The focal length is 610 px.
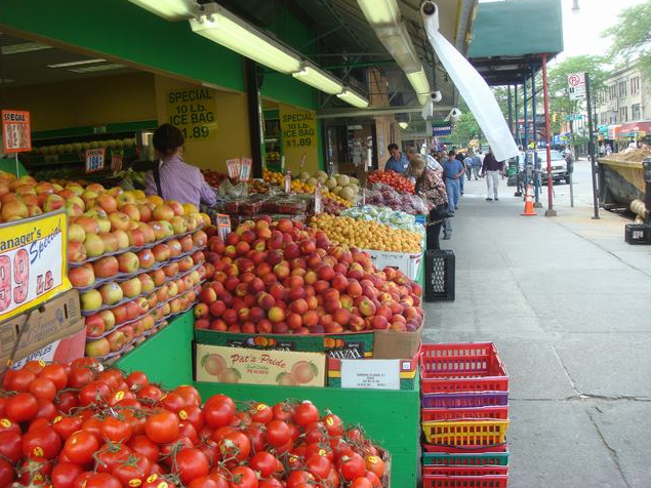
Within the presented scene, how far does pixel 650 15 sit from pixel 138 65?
43619 mm

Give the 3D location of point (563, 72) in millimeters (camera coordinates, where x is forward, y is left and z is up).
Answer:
(57242, -22157, 15998)

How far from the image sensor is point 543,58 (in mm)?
16153

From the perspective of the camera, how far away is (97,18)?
5.65 meters

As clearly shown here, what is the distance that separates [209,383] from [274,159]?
34.0ft

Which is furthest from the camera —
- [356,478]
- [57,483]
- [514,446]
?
[514,446]

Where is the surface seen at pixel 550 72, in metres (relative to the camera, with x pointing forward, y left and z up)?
(59.21, -21.63, 16.55)

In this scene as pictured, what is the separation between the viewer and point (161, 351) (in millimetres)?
3389

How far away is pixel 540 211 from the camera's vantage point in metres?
18.4

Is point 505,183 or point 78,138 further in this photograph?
point 505,183

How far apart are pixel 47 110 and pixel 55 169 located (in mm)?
1529

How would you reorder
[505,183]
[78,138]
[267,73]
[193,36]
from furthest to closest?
[505,183] → [78,138] → [267,73] → [193,36]

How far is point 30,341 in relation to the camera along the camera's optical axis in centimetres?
233

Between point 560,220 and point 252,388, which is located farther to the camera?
point 560,220

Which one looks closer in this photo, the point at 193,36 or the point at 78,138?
the point at 193,36

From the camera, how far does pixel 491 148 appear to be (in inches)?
181

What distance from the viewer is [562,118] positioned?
203 feet

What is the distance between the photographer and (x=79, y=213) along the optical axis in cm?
310

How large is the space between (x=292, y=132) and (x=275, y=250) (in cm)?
985

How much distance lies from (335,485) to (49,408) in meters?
0.98

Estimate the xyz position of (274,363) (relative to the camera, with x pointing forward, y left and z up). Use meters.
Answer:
(3.66, 0.31, -0.71)

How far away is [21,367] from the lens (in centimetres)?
228

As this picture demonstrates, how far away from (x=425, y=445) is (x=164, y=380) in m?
1.59
